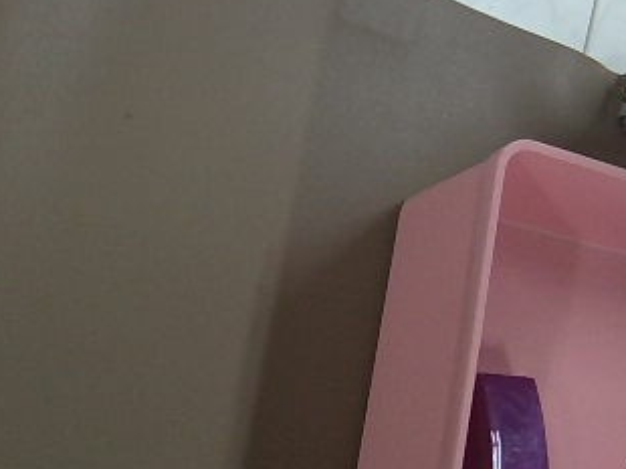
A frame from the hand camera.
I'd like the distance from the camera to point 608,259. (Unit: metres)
0.500 m
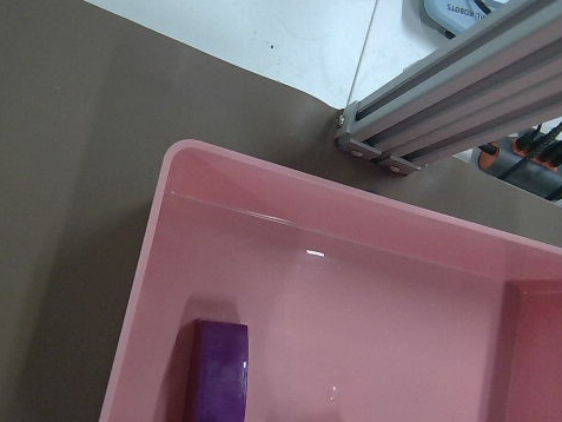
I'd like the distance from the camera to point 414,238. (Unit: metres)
0.372 m
